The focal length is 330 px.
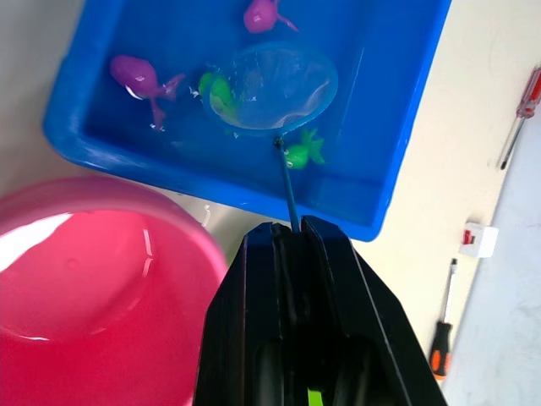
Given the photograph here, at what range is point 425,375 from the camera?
0.179 feet

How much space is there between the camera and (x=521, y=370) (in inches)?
18.33

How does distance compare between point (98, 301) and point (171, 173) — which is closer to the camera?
point (171, 173)

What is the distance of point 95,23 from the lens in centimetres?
10.9

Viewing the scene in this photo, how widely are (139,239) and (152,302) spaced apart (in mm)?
39

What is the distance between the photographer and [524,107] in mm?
503

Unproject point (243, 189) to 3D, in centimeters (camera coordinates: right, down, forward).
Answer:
(-1.3, -0.6, 16.3)

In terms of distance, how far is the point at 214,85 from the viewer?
18.4cm

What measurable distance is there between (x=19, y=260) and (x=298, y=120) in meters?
0.161

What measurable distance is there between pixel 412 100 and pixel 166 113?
0.152m

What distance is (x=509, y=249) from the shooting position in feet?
1.630

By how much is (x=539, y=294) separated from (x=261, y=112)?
0.513 metres

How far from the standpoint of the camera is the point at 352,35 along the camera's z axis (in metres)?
0.245

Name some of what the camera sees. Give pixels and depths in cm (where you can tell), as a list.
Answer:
- green fish (215, 89): 18.3 cm
- net (272, 87)

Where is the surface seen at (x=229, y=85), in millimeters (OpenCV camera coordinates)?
(-23, -64, 184)

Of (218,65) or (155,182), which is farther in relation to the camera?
(218,65)

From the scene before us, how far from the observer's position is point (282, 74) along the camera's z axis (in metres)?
0.186

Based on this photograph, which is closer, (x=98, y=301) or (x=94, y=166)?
(x=94, y=166)
